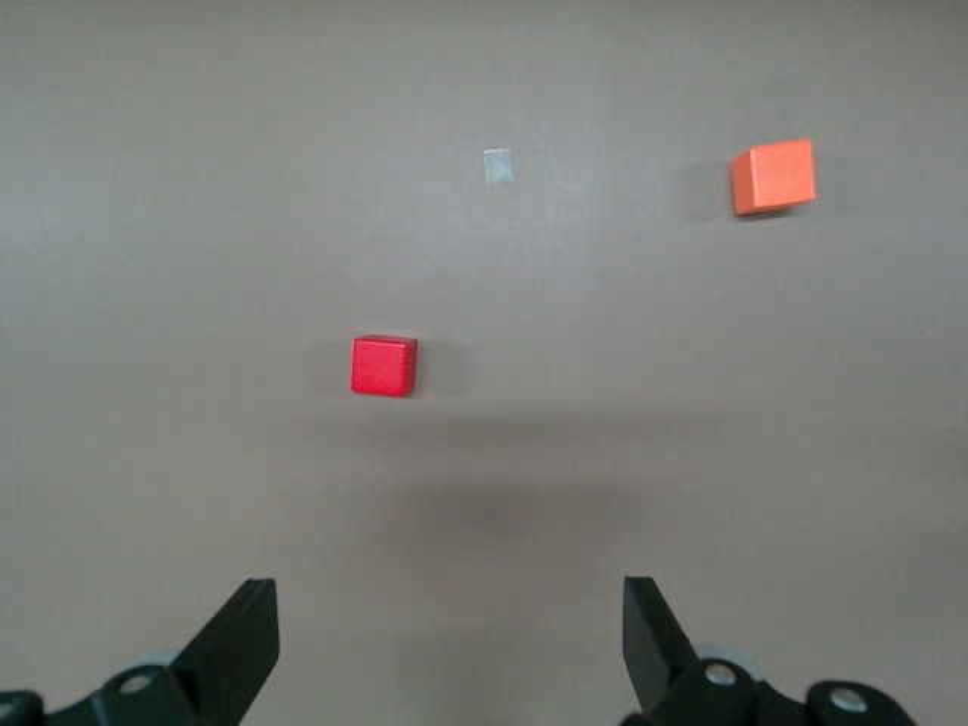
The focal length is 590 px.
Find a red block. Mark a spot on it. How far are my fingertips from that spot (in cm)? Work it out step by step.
Where the fingertips would meet: pixel (451, 591), depth ≈ 16.4 cm
Red block: pixel (384, 359), depth ≈ 51.1 cm
Ahead = object depth − fingertip depth = 51.1 − 16.4 = 34.7 cm
Right of the fingertips ≈ -8.0 cm
Down from the fingertips ≈ -7.1 cm
Straight-line distance = √(ahead² + right² + down²) = √(34.7² + (-8.0)² + (-7.1)²) = 36.3 cm
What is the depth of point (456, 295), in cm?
55.0
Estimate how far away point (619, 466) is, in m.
0.560
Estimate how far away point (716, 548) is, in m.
0.564
